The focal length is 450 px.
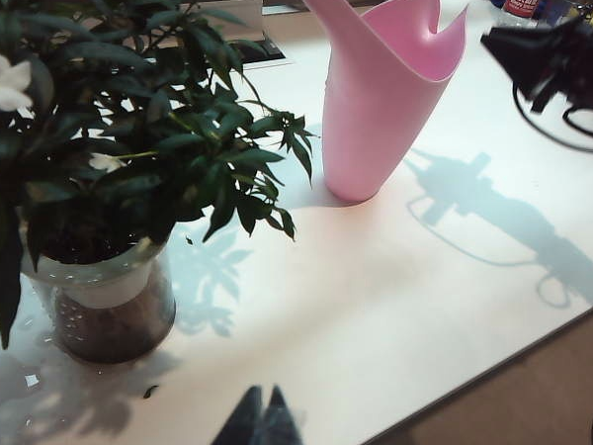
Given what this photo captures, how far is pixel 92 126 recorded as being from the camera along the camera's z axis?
7.30 inches

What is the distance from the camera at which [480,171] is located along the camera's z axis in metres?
0.647

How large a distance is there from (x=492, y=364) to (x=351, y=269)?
17.2 centimetres

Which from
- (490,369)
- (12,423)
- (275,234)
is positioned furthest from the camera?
(275,234)

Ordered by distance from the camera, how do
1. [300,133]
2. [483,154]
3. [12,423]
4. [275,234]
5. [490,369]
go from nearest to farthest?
[300,133] → [12,423] → [490,369] → [275,234] → [483,154]

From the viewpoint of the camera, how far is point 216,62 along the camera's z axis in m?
0.224

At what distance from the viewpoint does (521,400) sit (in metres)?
1.120

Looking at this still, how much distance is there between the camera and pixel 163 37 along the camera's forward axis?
212mm

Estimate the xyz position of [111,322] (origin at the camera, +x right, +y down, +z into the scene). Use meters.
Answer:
(-0.147, 0.080, 0.362)

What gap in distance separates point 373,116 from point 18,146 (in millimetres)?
350

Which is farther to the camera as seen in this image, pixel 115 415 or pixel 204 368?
pixel 204 368

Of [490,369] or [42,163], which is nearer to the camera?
[42,163]

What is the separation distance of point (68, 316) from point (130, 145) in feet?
0.712

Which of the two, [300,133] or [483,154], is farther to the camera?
[483,154]

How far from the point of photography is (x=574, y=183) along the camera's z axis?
0.660 metres

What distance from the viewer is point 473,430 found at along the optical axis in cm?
105.4

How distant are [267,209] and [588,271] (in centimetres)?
46.7

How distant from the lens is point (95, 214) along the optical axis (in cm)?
18.2

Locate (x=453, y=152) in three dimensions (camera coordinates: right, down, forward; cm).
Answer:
(23.5, -10.5, 66.8)

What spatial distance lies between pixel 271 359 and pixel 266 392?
31 millimetres

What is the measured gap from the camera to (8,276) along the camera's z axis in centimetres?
14.3

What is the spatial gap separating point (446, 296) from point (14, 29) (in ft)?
1.495

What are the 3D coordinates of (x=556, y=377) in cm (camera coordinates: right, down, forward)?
(69.1, 41.0, 117.4)
